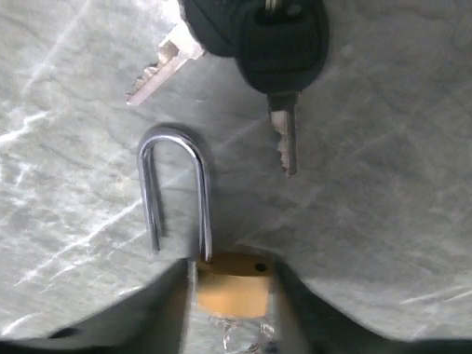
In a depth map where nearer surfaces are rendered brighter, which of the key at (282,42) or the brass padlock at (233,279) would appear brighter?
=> the key
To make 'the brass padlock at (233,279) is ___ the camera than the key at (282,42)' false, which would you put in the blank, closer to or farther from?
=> closer to
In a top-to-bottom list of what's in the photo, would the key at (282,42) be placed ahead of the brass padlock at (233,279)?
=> yes
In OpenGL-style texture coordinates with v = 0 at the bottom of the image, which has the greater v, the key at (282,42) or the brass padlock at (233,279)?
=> the key
